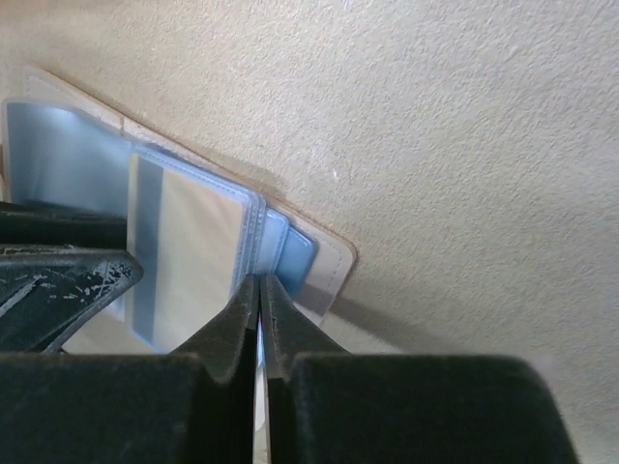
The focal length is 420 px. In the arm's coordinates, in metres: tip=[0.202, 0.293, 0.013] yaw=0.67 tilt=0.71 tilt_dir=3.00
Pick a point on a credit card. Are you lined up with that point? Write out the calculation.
Credit card: pixel (196, 251)
Where the gripper would land if it went straight down: (272, 272)
Gap right in the picture ≈ -0.029 m
Gap up in the picture ≈ 0.005 m
Picture right, in the arm's axes = (cos(yaw), sin(yaw)) = (cos(0.67), sin(0.67)) = (0.784, 0.621)
Picture up, in the arm's axes = (-sin(yaw), cos(yaw)) = (-0.621, 0.784)
Move = gap right × picture right + gap up × picture up = -0.029 × (0.784, 0.621) + 0.005 × (-0.621, 0.784) = (-0.026, -0.014) m
Goal = tip + move = (0.202, 0.293) + (-0.026, -0.014) = (0.176, 0.279) m
Distance to move = √((-0.026)² + (-0.014)²) = 0.030 m
Lined up (within 0.02 m)? 0.030 ≥ 0.02, so no
